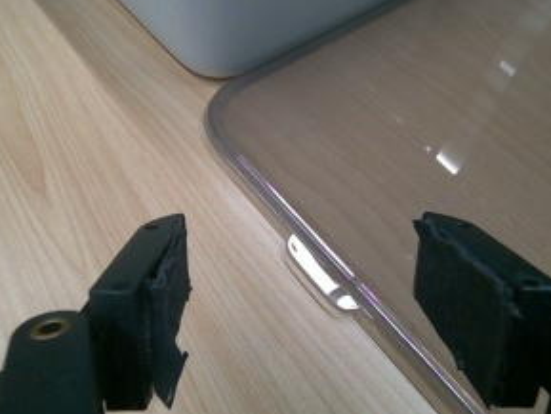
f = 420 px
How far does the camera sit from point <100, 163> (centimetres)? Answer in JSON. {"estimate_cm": 21.3}
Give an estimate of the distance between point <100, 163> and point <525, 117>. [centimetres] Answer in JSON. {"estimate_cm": 23.6}
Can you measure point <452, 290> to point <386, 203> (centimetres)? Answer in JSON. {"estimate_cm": 12.5}
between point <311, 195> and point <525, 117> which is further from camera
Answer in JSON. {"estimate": "point <525, 117>"}
